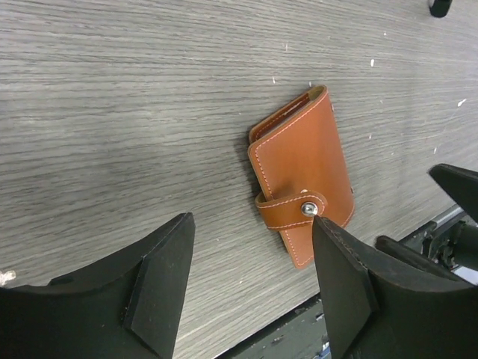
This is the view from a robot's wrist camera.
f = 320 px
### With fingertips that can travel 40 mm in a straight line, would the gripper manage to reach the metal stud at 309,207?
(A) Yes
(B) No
B

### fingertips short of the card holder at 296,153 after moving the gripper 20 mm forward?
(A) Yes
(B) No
A

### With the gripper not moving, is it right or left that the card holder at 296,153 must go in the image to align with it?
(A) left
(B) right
A

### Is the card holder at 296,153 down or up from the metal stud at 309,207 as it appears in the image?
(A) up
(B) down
A

